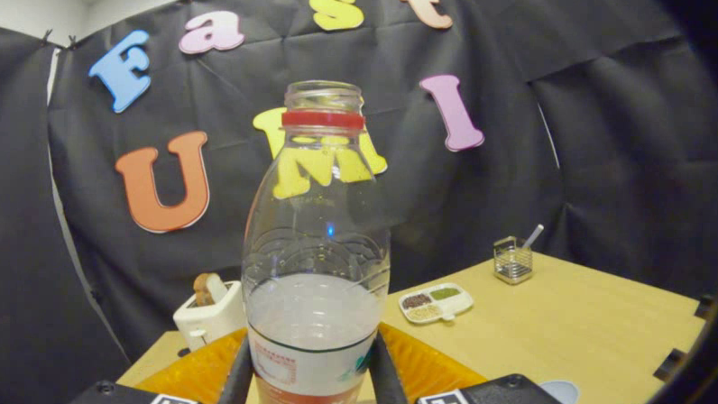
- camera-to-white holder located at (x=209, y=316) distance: 44.1 cm
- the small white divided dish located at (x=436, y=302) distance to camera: 59.1 cm
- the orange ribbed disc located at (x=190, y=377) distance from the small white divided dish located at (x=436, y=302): 58.9 cm
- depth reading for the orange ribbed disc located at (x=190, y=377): 7.6 cm
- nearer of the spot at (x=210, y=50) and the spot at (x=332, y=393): the spot at (x=332, y=393)
